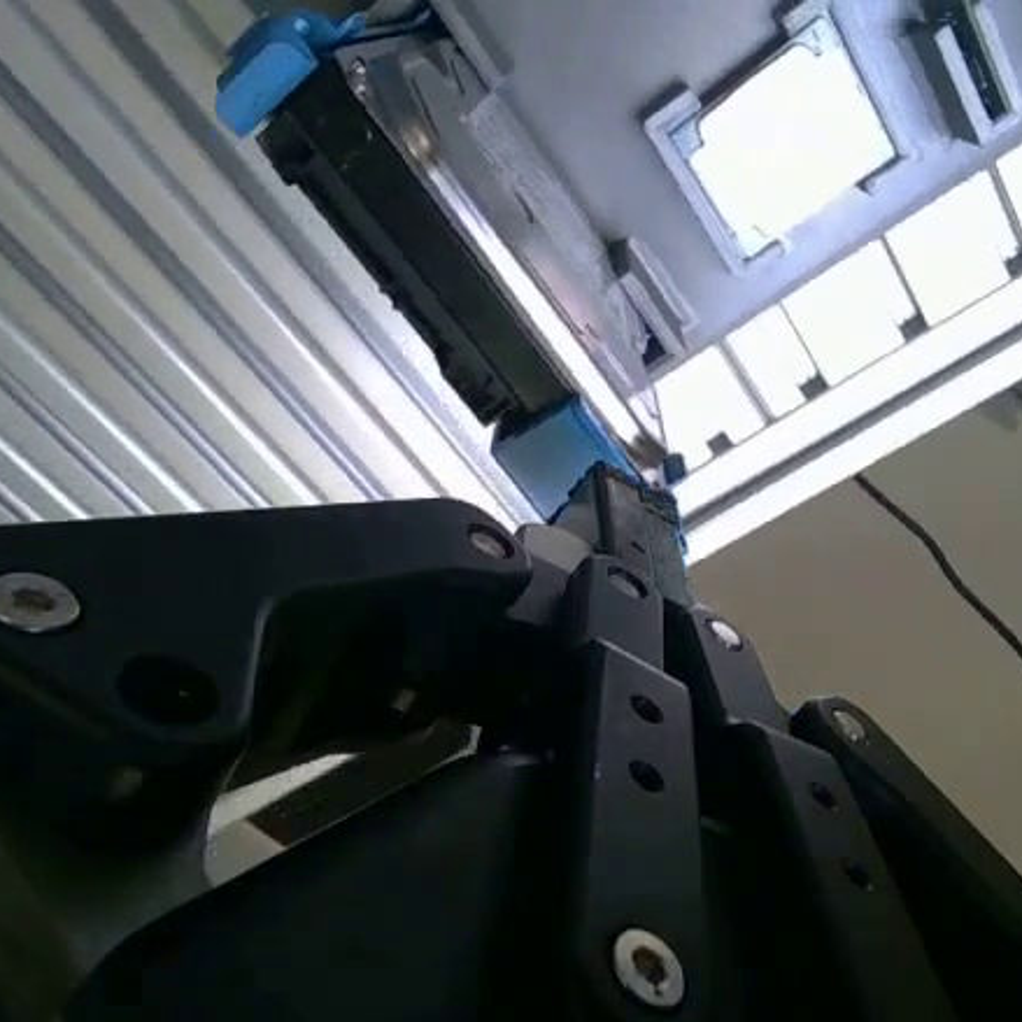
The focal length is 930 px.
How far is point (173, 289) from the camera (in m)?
0.312
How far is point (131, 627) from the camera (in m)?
0.074
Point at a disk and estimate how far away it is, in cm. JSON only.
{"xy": [427, 224], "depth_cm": 15.4}
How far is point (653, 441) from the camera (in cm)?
18.0
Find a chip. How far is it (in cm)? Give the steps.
Pixel: (788, 143)
Opposite edges: (709, 195), (862, 85)
Apparent size = sqrt((862 - 709)^2 + (195 - 85)^2) = 188 px
True size ≈ 5.2 cm
Depth = focal length * true size / apparent size = 930 * 5.2 / 188 = 25.7 cm
